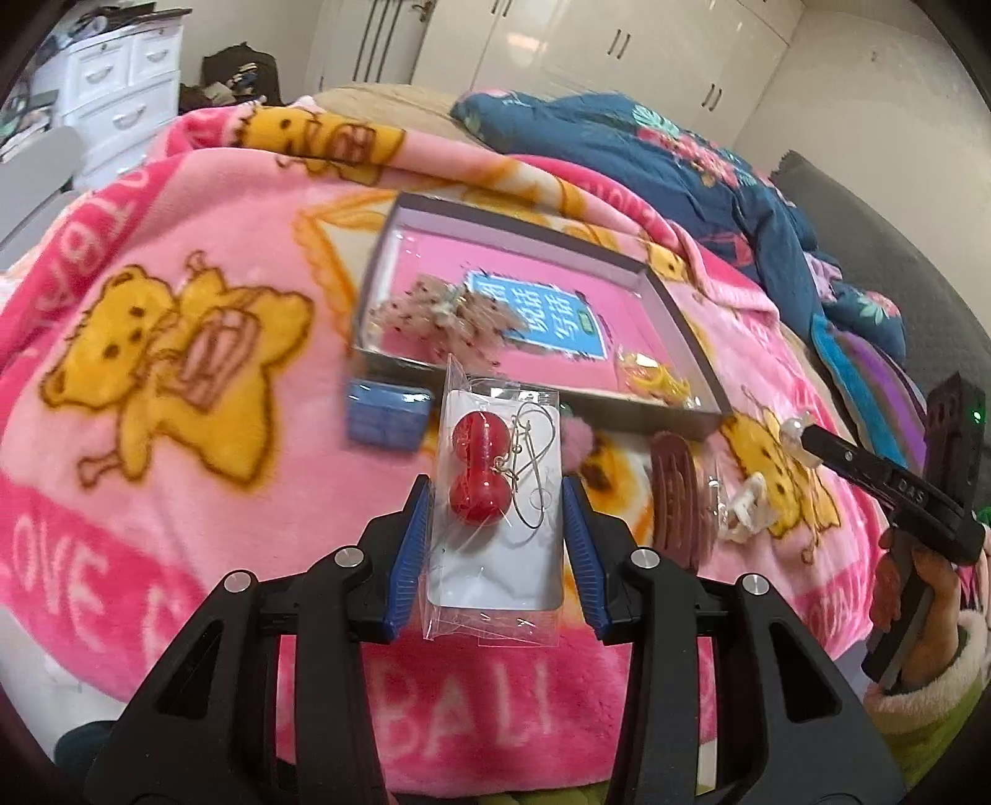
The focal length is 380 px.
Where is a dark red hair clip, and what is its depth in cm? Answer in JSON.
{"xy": [679, 496], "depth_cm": 23.0}
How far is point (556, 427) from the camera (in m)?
0.128
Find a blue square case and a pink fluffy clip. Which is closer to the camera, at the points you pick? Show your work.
Blue square case: at (387, 417), depth ≈ 19.0 cm
Pink fluffy clip: at (578, 439), depth ≈ 21.8 cm
Depths: 19.0 < 21.8
Closer to the camera: blue square case
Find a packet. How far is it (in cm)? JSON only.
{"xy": [657, 378], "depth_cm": 31.2}
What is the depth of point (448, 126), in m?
0.786
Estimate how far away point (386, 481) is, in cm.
19.1
